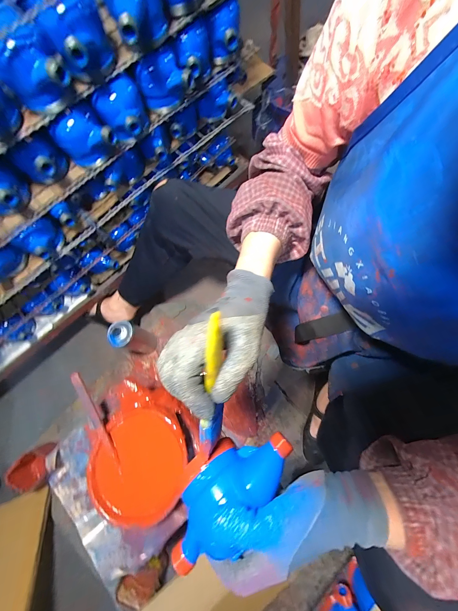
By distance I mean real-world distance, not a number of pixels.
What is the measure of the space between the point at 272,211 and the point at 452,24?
0.173 metres

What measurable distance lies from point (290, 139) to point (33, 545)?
972mm

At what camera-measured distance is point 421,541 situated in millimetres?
186

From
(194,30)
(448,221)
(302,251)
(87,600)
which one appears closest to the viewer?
(448,221)

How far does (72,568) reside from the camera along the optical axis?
63.2 cm

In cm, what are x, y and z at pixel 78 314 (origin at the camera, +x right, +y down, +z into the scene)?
(-43.5, 2.7, 69.0)

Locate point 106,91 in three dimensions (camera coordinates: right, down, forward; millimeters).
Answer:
(-197, -346, 384)

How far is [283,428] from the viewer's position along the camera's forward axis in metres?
0.652

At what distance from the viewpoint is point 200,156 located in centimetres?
67.7

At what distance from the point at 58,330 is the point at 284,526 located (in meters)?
0.730

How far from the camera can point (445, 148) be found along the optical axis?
128 mm

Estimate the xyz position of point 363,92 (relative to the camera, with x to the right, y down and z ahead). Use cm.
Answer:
(11.0, -17.4, 18.7)

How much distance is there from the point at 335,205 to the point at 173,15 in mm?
442

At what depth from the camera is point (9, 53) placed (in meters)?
0.296

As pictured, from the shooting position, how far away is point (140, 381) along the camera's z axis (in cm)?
68.4

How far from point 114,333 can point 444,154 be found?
621 mm

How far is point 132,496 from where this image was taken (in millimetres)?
407

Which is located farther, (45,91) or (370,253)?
(45,91)

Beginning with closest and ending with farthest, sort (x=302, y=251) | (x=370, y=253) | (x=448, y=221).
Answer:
(x=448, y=221) < (x=370, y=253) < (x=302, y=251)

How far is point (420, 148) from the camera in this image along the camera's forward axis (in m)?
0.143

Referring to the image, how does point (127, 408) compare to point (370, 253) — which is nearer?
point (370, 253)

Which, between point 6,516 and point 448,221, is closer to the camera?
point 448,221

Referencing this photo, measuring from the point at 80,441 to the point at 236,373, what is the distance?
1.457 feet
